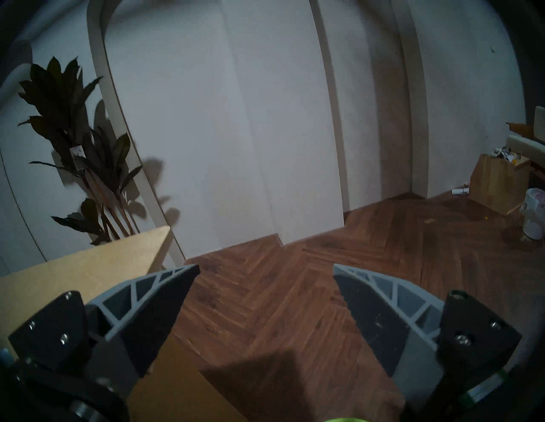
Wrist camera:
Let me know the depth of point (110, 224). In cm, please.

The camera is 113.4 cm from point (110, 224).

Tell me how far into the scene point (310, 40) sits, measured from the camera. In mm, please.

Around 1073 mm.

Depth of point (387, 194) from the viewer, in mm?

Approximately 1753 mm.

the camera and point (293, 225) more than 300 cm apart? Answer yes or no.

no

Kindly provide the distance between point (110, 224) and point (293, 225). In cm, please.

117.6 cm or so.

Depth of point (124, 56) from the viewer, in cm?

I'd say 108.0 cm.

